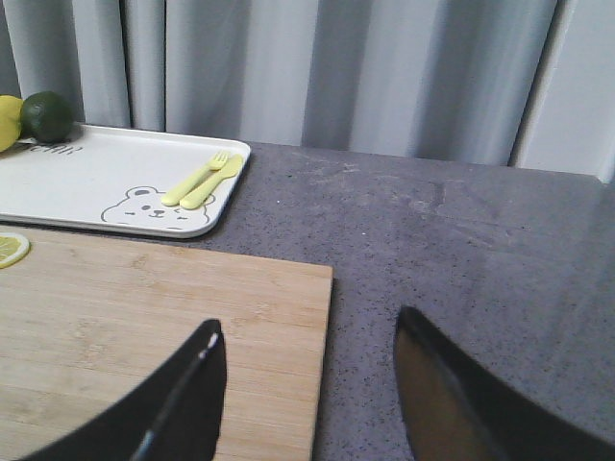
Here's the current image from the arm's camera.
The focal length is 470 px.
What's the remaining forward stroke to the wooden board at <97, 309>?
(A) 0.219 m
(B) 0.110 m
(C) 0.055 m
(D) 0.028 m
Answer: A
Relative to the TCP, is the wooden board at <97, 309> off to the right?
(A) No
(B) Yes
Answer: A
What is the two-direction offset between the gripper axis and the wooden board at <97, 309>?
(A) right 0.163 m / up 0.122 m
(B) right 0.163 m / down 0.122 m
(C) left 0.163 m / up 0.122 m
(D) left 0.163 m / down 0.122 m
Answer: D
